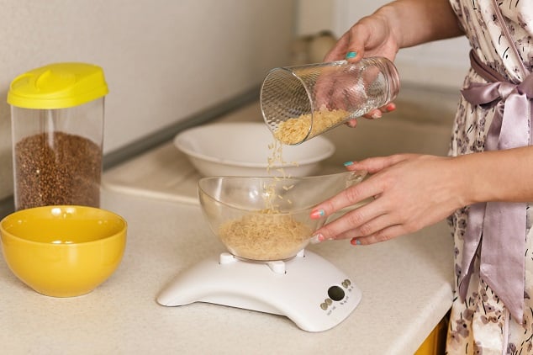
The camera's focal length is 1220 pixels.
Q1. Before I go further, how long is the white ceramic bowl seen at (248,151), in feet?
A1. 0.8 ft

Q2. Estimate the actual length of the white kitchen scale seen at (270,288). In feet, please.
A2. 0.7 ft

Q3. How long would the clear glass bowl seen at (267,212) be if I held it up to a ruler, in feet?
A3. 0.6 ft

